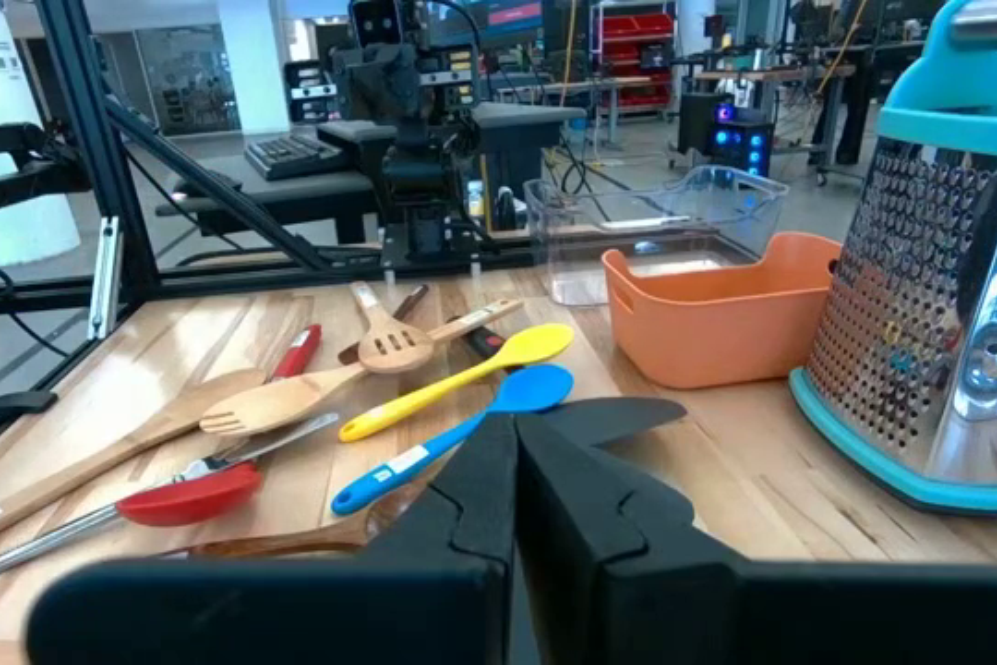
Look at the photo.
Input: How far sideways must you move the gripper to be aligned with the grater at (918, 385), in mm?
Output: Right 237 mm
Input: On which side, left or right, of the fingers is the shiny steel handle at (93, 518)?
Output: Left
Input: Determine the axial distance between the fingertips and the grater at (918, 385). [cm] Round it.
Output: 19 cm
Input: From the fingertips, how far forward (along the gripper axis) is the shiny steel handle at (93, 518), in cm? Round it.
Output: 20 cm
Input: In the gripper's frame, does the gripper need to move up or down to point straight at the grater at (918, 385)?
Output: Down
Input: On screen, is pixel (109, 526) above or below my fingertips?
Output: Below
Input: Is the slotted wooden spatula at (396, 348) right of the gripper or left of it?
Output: Left
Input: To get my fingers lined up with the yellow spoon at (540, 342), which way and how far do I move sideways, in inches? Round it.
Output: Right 2 in
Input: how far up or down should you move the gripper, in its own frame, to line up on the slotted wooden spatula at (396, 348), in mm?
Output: Down 126 mm
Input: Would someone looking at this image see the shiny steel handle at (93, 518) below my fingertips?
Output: Yes
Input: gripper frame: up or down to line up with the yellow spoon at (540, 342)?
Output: Down
